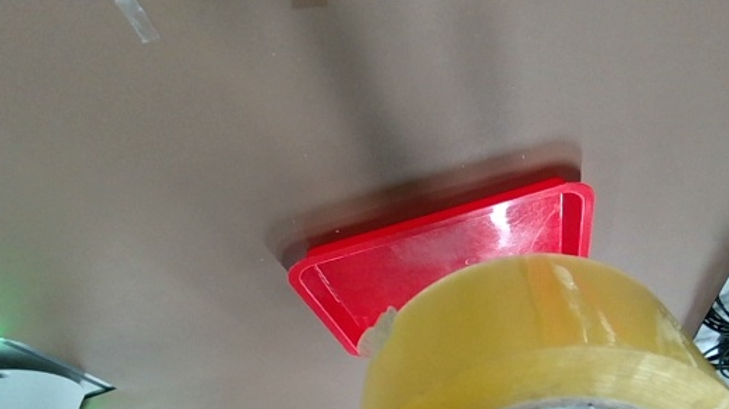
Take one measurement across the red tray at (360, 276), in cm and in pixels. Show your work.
Real size ~ 33.6 cm
Opposite edges: (314, 310), (592, 190)
Size in the image = sqrt((592 - 314)**2 + (310 - 190)**2) = 303 px
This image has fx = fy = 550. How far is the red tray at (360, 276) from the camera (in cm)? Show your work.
Distance from the camera = focal length * real size / size in the image = 550 * 33.6 / 303 = 61.0 cm
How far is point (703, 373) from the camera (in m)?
0.121
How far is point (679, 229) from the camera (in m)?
0.689
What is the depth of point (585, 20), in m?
0.409
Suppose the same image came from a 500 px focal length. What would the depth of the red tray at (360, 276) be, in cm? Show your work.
Distance from the camera = focal length * real size / size in the image = 500 * 33.6 / 303 = 55.4 cm
